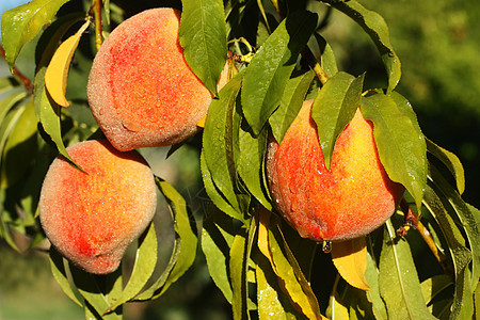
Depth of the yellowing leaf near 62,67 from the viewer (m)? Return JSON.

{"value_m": 0.476}

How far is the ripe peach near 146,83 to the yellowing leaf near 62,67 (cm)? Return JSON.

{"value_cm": 6.2}

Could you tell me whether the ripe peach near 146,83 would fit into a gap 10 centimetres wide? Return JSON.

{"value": true}

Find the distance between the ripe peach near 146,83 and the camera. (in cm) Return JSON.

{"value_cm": 44.4}

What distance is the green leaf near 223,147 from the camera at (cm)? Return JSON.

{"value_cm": 43.1}

